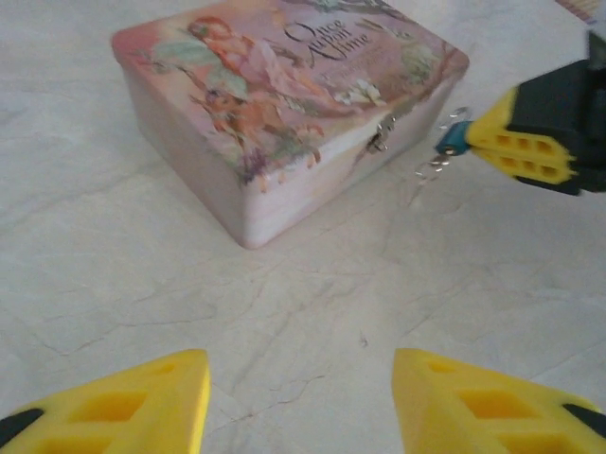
To bring the tool in line with the pink illustrated rectangular tin at (263, 98), nudge it left.
Measured along the approach axis, the fingertips are short of the pink illustrated rectangular tin at (263, 98) by 7.8 in.
To line the gripper up with the pink illustrated rectangular tin at (263, 98) in its own frame, it must move 1.6 in up.
